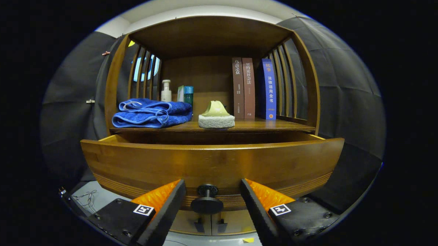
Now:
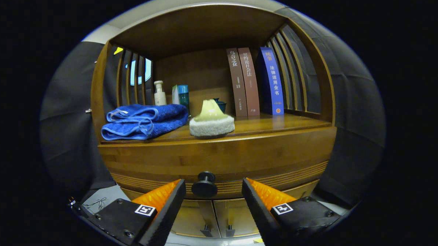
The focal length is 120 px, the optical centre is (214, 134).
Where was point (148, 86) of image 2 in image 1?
[155, 83]
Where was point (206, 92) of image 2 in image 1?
[208, 95]
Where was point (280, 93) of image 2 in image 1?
[274, 101]
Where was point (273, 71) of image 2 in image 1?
[270, 81]
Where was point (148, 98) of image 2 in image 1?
[154, 94]
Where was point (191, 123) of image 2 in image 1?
[201, 117]
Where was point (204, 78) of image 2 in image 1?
[208, 82]
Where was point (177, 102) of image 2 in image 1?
[182, 101]
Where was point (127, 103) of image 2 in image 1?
[136, 97]
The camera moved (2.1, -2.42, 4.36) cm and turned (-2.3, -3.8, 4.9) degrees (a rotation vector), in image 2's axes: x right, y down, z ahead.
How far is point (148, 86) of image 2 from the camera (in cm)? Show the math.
Same point in image 1: (155, 83)
Lens distortion: too large to triangulate
Depth by eye ≈ 44.0 cm
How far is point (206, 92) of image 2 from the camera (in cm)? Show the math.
Same point in image 1: (208, 95)
Lens distortion: too large to triangulate
Depth by eye ≈ 47.2 cm
